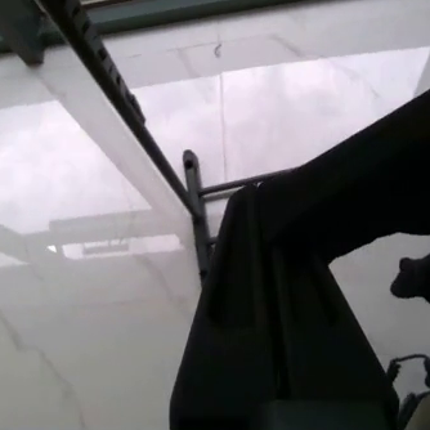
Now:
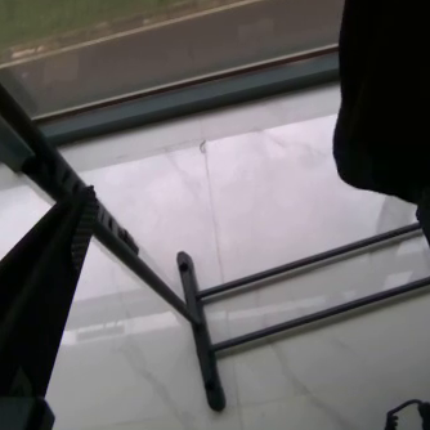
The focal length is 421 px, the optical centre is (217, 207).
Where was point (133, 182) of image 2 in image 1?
[145, 81]
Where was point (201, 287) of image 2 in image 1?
[204, 185]
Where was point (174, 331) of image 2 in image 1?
[176, 224]
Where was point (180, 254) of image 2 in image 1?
[187, 152]
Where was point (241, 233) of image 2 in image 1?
[249, 137]
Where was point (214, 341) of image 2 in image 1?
[213, 235]
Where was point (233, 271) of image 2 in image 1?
[238, 172]
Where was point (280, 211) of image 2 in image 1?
[289, 119]
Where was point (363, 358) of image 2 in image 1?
[355, 261]
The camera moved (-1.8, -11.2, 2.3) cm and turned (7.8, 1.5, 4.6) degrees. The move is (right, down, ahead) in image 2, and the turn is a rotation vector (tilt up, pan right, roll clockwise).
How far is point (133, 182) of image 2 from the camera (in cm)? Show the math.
In image 1: (145, 81)
Lens distortion: small
Without the rotation = (145, 81) rotated by (-7.8, -1.5, -4.6) degrees = (129, 147)
Disparity in y = 147 - 182 = -35 px
Pixels from centre = 147 - 207 = -60 px
Depth = (focal length × move down - pixels from centre × move ahead) / disparity = (421 × (-11.2) - (-60) × 2.3) / (-35) = (-4715.2 - (-138)) / (-35) = -4577.2 / (-35) = 130.8 cm
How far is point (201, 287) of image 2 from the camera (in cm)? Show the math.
In image 1: (204, 185)
Lens distortion: small
Without the rotation = (204, 185) rotated by (-7.8, -1.5, -4.6) degrees = (193, 244)
Disparity in y = 244 - 287 = -43 px
Pixels from centre = 244 - 207 = 37 px
Depth = (focal length × move down - pixels from centre × move ahead) / disparity = (421 × (-11.2) - 37 × 2.3) / (-43) = (-4715.2 - 85.1) / (-43) = -4800.3 / (-43) = 111.6 cm
